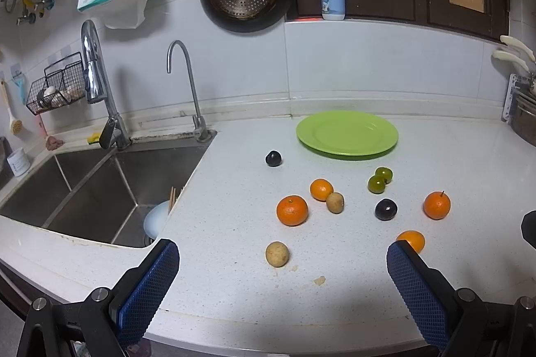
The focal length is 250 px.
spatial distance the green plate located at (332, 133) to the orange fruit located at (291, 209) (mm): 280
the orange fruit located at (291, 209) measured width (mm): 40
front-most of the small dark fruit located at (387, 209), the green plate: small dark fruit
